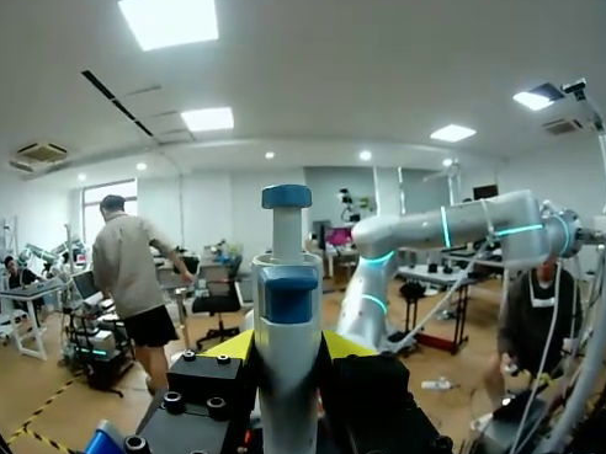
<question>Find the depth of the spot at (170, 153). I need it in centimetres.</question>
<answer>368.4 cm</answer>
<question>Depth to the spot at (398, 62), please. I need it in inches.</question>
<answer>75.9 in</answer>
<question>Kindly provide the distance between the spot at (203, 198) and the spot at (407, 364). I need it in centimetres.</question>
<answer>459.5 cm</answer>
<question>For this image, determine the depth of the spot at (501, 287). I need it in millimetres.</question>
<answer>3630 mm</answer>
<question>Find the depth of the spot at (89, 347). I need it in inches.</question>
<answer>54.6 in</answer>
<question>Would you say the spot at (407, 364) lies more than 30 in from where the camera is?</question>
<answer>yes</answer>
